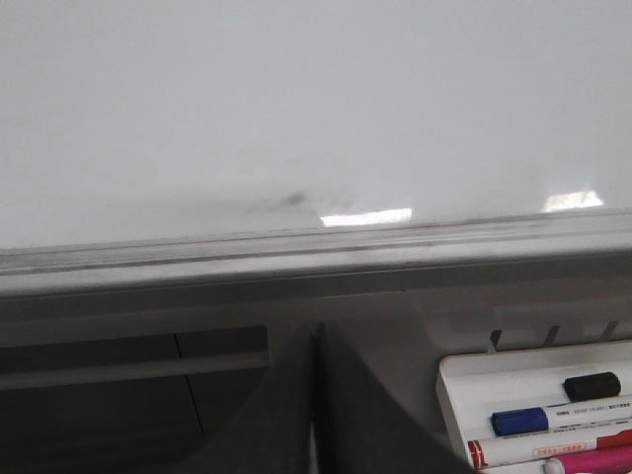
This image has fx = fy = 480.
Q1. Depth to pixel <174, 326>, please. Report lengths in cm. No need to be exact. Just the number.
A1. 22

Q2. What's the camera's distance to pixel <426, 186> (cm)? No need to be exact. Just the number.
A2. 23

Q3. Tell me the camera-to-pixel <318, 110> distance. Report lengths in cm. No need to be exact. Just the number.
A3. 23

